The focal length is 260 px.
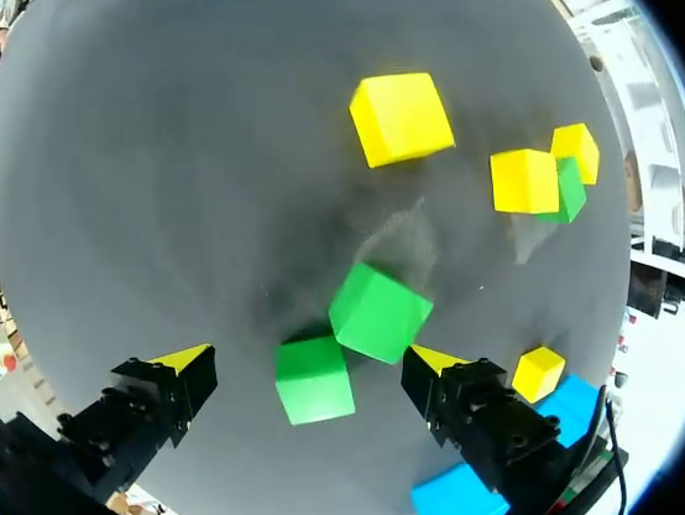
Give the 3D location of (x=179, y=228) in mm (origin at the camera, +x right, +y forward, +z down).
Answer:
(-74, 103, -14)

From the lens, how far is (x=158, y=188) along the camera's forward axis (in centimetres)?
9.8

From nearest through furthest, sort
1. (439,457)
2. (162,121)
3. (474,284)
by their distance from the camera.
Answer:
(162,121) < (474,284) < (439,457)

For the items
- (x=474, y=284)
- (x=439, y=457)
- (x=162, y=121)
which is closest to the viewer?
(x=162, y=121)

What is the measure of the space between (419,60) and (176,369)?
169 mm

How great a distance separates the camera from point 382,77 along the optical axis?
7.6 cm

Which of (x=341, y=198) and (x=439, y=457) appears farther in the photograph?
(x=439, y=457)

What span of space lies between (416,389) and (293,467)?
0.13 m

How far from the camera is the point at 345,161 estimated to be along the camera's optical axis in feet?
0.35

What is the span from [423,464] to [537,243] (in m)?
0.19

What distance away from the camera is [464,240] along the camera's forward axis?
121 mm

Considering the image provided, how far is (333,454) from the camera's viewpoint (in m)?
0.14

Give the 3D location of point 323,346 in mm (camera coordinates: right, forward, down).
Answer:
(-8, 114, 40)

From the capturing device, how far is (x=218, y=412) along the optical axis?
4.94 inches

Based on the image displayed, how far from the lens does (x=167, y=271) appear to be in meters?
0.11

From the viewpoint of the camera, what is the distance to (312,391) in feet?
0.31

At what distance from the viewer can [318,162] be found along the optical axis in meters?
0.11

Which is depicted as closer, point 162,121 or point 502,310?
point 162,121

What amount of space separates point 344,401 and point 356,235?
0.234ft

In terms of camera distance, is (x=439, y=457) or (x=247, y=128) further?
(x=439, y=457)

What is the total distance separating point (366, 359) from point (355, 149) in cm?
10.2

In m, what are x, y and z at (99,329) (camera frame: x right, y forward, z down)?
(-0.150, 0.105, 0.046)

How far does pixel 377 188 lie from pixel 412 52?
0.08 metres
